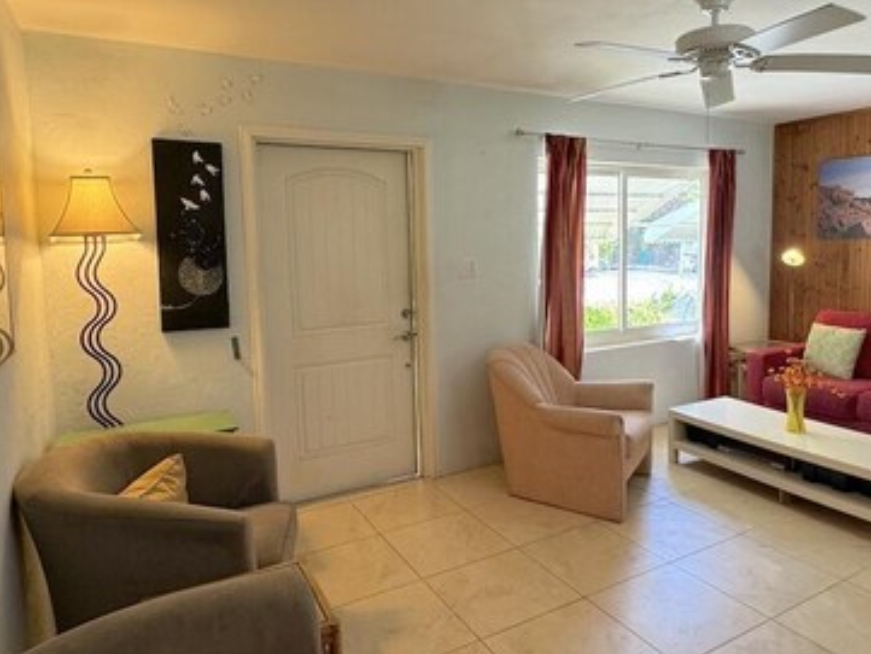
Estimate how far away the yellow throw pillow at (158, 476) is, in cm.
208.4
